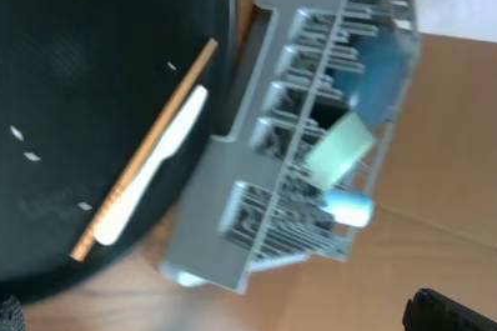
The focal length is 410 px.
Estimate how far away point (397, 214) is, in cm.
89.9
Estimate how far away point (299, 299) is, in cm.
96.5
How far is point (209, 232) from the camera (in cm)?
43.0
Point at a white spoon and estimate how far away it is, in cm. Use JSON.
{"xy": [110, 226], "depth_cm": 35.7}
